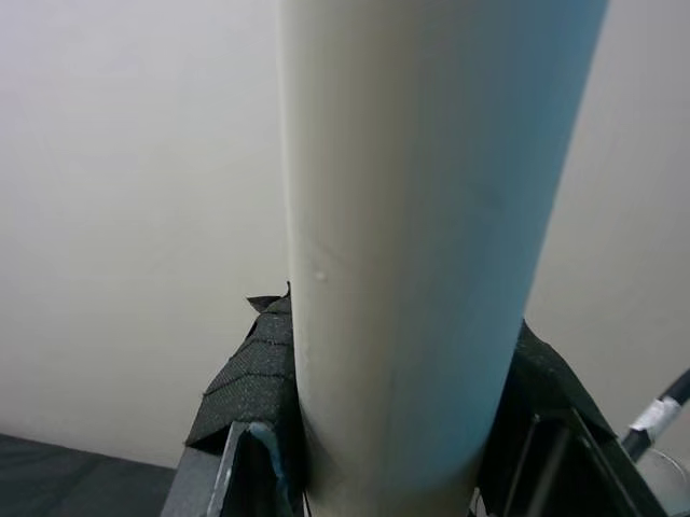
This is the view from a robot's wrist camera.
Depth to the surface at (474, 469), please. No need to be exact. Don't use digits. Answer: seven centimetres
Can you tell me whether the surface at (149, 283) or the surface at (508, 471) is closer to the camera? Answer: the surface at (508, 471)
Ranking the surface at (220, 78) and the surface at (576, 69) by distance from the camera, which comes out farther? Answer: the surface at (220, 78)
